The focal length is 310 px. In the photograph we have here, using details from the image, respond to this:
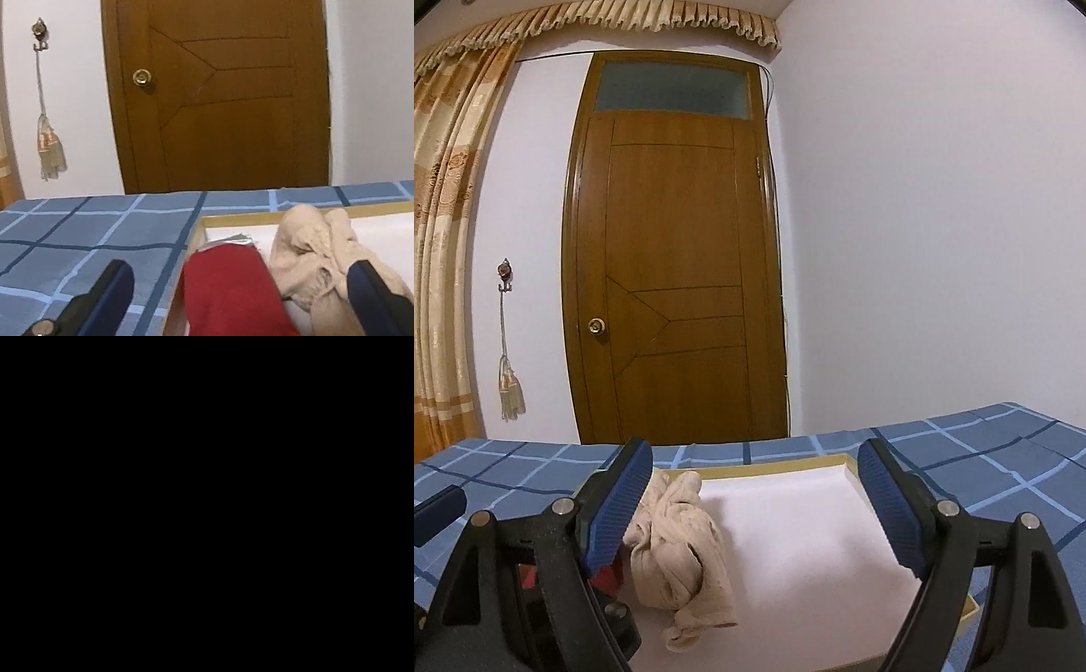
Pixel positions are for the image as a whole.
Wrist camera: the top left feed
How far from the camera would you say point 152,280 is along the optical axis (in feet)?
0.910

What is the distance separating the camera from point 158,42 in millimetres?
1070

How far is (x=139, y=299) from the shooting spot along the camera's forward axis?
0.252m

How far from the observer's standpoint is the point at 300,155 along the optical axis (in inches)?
50.58

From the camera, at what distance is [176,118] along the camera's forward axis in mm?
1155

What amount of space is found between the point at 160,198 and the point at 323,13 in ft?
3.659

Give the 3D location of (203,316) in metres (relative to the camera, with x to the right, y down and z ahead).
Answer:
(-0.003, 0.089, 0.174)

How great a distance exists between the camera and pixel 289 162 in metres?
1.283

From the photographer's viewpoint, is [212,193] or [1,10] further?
[1,10]

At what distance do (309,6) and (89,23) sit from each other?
2.847 ft

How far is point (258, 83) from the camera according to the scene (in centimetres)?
117.6

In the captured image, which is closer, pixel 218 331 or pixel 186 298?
pixel 218 331

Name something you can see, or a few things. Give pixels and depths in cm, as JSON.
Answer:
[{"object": "blue plaid bedspread", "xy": [34, 255], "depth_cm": 33.7}, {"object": "rolled red garment", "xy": [238, 329], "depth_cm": 15.4}]

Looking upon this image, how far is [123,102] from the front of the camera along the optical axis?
110.0 centimetres

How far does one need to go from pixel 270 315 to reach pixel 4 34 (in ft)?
4.179

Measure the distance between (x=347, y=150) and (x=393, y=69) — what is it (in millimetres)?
462

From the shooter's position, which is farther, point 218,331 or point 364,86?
point 364,86

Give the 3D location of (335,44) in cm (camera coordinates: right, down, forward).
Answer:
(53.9, -54.1, 118.4)
